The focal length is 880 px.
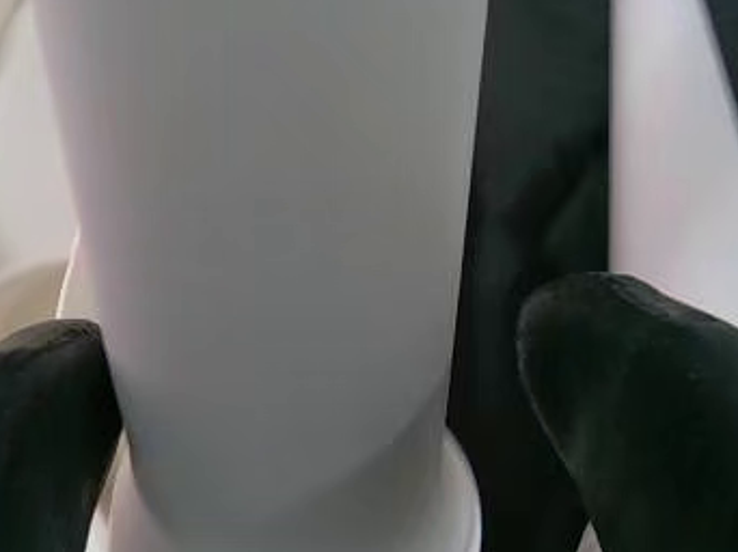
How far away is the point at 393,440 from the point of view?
0.090 meters

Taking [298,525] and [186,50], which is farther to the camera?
[298,525]

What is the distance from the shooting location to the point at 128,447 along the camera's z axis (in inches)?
3.66

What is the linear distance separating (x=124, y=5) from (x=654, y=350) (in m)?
0.053

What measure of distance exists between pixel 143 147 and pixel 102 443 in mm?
34

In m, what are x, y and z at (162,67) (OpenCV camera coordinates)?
(-0.016, -0.016, 0.065)

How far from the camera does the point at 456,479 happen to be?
10.6cm

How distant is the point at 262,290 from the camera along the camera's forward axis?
7.5 cm

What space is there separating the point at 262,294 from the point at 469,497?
0.048 meters

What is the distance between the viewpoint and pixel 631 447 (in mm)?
80

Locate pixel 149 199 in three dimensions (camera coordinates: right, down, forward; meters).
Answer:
(-0.018, -0.006, 0.071)

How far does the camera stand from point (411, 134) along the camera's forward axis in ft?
0.237

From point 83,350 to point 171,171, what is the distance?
0.027 m

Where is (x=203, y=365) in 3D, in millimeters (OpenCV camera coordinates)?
(-15, 8, 79)

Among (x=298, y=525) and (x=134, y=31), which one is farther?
(x=298, y=525)

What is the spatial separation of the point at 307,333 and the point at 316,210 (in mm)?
12

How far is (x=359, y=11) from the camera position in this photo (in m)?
0.064

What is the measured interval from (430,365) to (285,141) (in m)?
0.032

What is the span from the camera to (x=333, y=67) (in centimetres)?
6.6

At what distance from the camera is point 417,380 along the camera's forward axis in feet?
0.293
